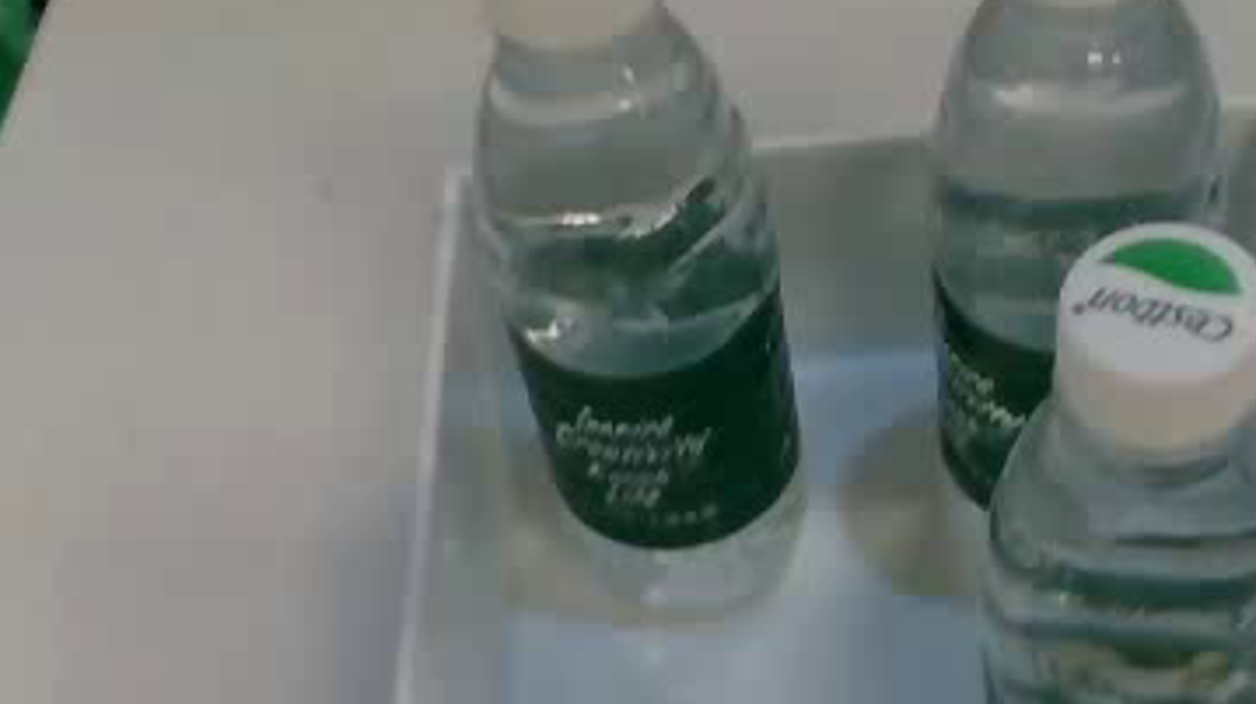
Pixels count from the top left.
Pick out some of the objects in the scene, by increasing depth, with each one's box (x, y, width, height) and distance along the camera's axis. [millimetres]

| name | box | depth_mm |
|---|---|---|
| green object | [1102, 238, 140, 56] | 325 |
| green object | [934, 280, 119, 224] | 451 |
| green object | [514, 294, 287, 256] | 467 |

